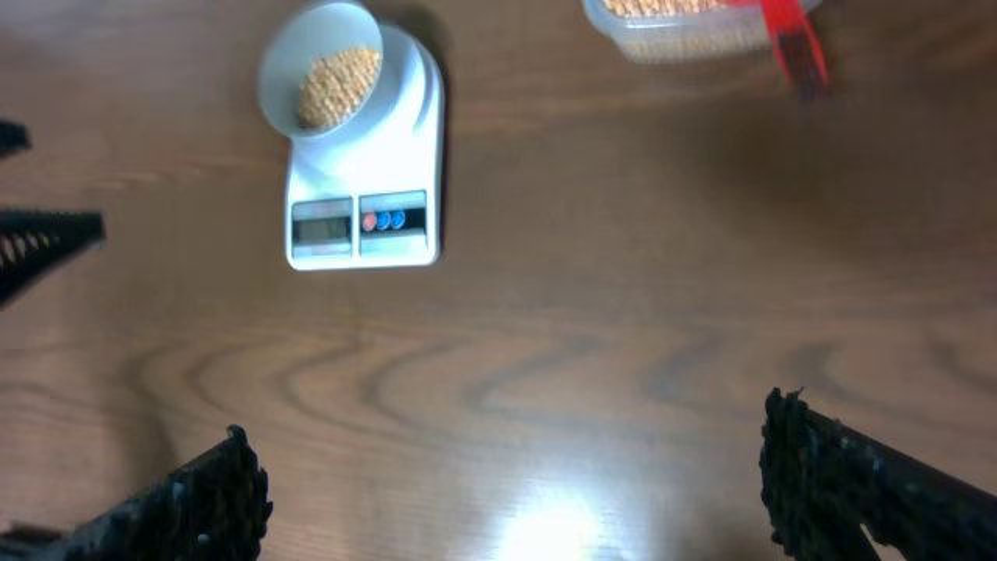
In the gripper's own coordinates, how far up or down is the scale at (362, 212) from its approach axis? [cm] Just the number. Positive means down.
6.1
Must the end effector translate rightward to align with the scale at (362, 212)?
no
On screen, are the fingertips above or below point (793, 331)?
below
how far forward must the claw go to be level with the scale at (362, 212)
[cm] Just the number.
35.4
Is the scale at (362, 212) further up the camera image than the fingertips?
yes
